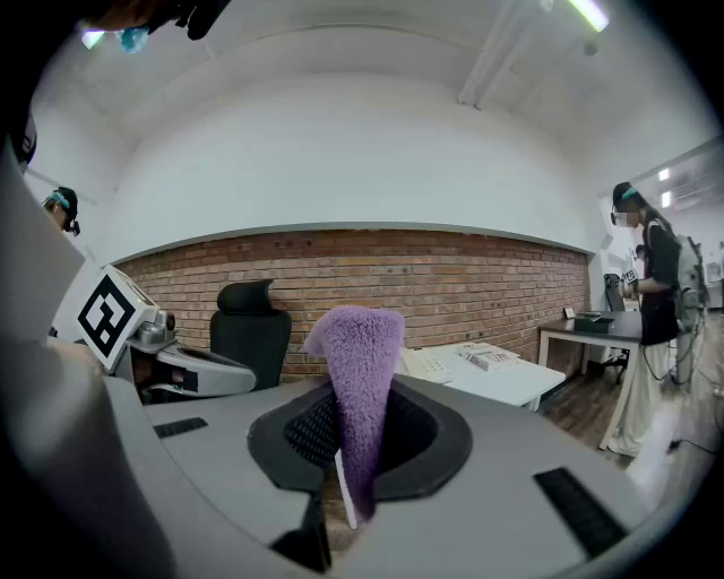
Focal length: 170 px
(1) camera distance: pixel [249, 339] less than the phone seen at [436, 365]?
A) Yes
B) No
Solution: B) No
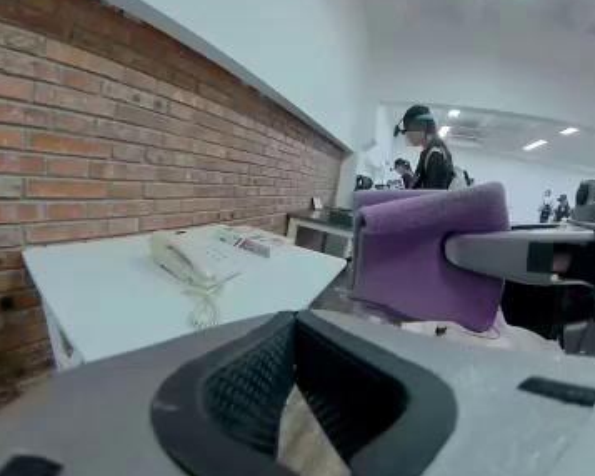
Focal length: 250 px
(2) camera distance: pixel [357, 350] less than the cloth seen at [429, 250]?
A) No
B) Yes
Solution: B) Yes
